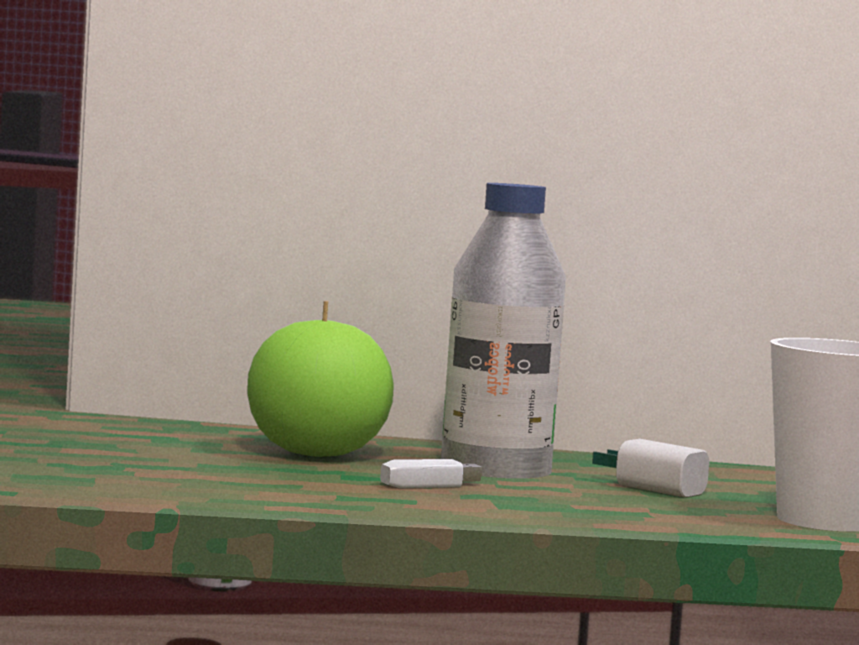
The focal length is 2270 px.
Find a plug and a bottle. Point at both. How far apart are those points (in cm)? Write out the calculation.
Plug: at (429, 474), depth ≈ 108.0 cm
Bottle: at (505, 340), depth ≈ 111.9 cm
Gap in the image plane ≈ 7.3 cm
Depth gap = 111.9 − 108.0 = 3.9 cm
Straight-line distance = √(gap in the image plane² + depth gap²) = √(7.3² + 3.9²) = 8.3 cm
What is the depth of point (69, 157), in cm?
226.0
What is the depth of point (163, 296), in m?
1.236
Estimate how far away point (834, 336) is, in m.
1.211
